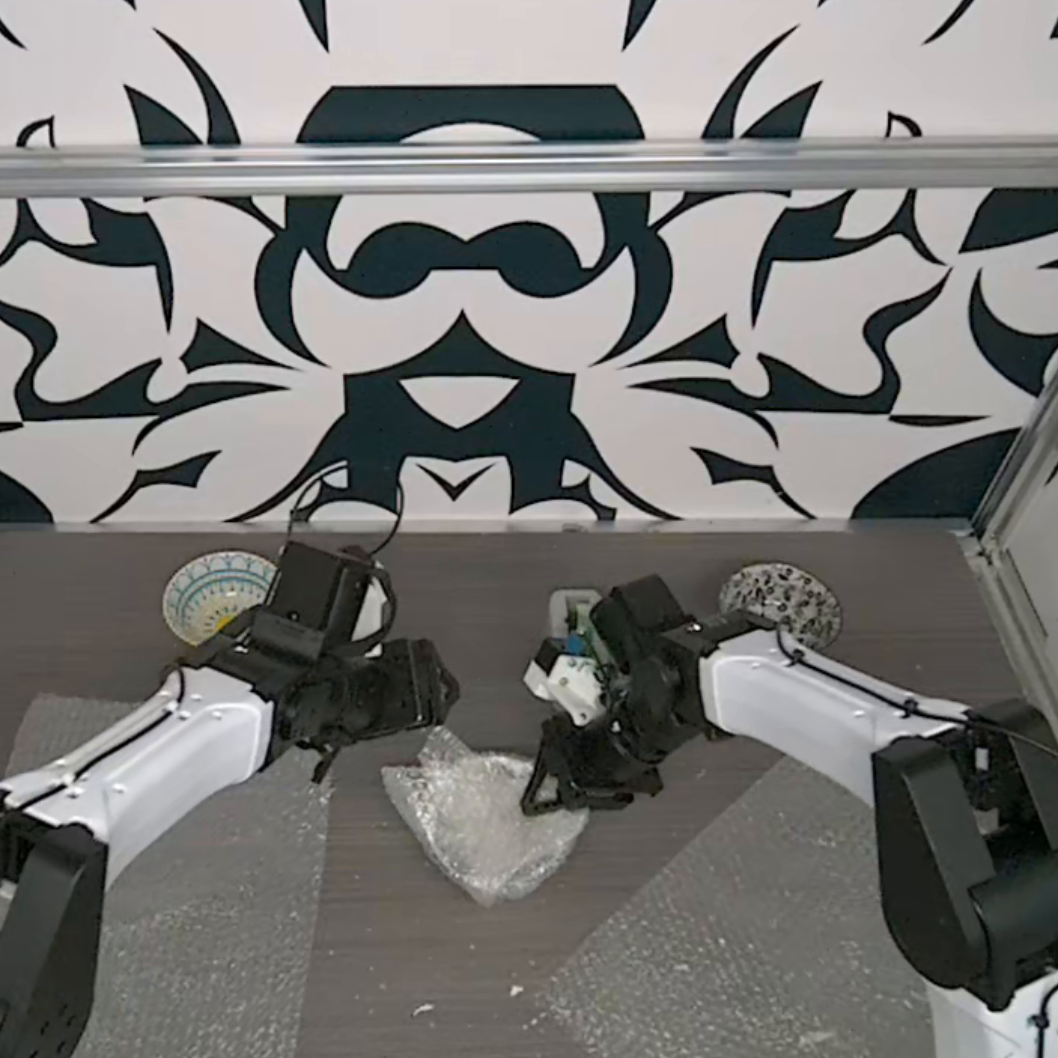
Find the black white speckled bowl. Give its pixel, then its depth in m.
(789, 596), 1.133 m
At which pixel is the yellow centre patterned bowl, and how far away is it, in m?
(205, 593), 1.133 m
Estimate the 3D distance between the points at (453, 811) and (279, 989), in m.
0.197
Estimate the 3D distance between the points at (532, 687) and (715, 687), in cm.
25.4
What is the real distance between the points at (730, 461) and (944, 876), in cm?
73.2
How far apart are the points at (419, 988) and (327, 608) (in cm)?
34.4
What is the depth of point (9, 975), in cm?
49.4
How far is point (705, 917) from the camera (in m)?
0.941
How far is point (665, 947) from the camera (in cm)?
92.2
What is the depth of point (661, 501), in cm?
125.6
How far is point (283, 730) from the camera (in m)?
0.695
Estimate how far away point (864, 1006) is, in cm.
89.1
